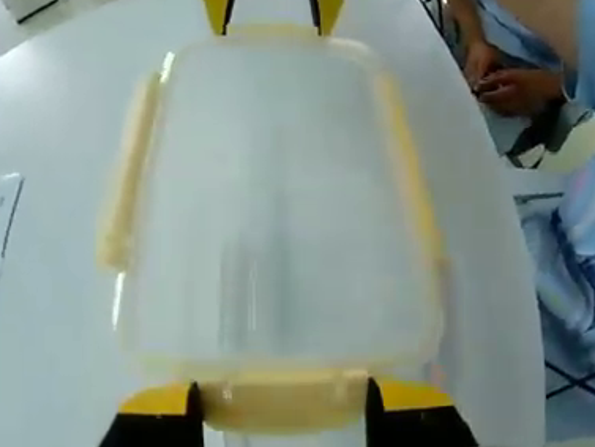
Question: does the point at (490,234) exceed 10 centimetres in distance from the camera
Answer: yes

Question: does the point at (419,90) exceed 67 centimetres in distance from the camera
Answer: no

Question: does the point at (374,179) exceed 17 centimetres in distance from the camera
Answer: yes

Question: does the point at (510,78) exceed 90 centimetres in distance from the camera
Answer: no

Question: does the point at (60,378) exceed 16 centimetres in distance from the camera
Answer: yes

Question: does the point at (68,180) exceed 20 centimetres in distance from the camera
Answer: yes

